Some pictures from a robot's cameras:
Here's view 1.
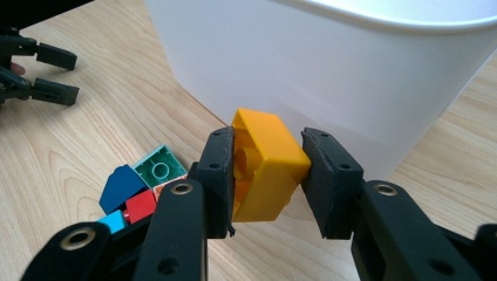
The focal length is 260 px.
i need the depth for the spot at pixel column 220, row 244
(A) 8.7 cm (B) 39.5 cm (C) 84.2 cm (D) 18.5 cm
(D) 18.5 cm
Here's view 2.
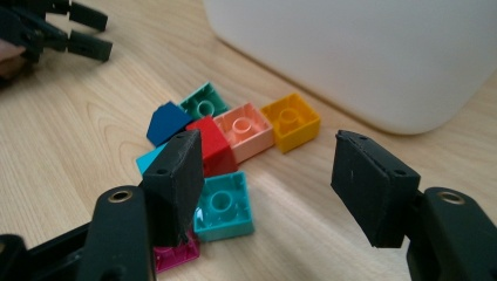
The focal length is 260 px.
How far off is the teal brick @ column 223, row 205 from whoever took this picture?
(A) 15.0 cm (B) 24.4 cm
(A) 15.0 cm
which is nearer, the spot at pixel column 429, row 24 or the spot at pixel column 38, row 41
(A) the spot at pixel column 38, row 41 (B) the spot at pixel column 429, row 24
(B) the spot at pixel column 429, row 24
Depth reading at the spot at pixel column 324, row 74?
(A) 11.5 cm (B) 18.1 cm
(B) 18.1 cm
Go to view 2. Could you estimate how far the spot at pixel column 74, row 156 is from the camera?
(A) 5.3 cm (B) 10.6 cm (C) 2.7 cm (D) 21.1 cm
(D) 21.1 cm
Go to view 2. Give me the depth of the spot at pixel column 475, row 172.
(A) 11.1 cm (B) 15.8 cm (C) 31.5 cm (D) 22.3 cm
(B) 15.8 cm
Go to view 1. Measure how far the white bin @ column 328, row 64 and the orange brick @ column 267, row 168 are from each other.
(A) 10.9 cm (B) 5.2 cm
(B) 5.2 cm
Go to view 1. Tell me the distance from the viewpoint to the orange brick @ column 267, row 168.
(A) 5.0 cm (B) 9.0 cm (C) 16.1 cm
(B) 9.0 cm
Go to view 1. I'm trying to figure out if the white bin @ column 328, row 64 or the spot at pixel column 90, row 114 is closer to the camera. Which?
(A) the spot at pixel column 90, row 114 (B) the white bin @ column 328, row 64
(B) the white bin @ column 328, row 64
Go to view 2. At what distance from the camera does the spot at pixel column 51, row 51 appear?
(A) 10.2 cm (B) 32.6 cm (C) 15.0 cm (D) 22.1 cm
(B) 32.6 cm
